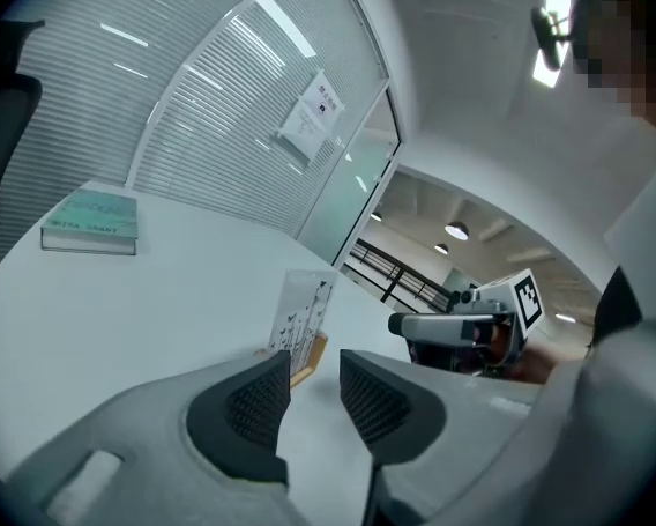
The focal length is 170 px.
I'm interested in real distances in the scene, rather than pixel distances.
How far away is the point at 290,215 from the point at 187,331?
3.733ft

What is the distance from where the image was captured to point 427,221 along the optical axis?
4467 mm

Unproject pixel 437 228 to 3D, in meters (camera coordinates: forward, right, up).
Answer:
(4.383, 3.037, 0.969)

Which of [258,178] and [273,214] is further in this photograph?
[273,214]

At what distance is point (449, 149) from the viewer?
1.847m

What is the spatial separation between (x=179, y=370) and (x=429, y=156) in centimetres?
284.4

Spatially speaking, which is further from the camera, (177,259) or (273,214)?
(273,214)

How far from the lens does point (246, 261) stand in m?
0.453

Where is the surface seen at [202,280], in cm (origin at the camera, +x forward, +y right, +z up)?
(28.0, -23.2, -3.2)

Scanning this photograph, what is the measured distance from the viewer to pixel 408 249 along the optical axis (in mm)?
4832

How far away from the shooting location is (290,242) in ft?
3.152

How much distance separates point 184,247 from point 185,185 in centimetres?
50.3

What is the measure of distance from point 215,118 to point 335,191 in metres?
1.105

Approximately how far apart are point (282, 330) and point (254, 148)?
3.158 ft

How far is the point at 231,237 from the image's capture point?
0.556 m

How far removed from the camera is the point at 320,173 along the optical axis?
4.056ft

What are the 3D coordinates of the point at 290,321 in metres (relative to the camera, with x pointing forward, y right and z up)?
(0.153, -0.034, -0.054)

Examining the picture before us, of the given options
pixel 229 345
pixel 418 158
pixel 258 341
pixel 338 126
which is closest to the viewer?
pixel 229 345

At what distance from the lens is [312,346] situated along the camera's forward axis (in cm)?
20.6

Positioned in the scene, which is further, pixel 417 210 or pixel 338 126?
pixel 417 210

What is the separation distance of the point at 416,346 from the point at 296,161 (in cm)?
116.3

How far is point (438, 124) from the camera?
1.926 metres

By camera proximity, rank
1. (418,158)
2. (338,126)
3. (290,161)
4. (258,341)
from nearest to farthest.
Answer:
(258,341), (290,161), (338,126), (418,158)
